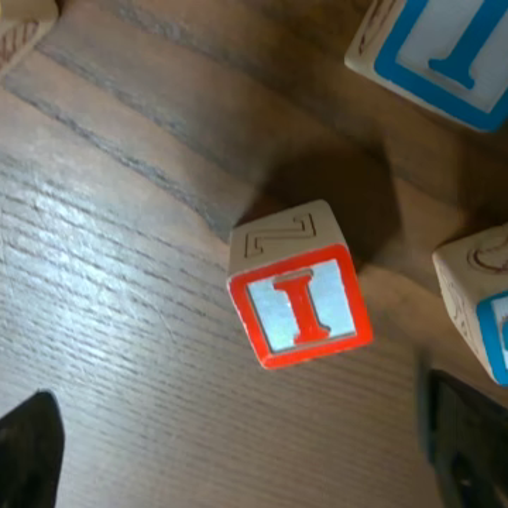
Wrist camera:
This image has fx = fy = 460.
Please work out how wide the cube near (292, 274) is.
Best guess: 3.0 cm.
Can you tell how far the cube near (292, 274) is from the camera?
Roughly 10.9 cm.
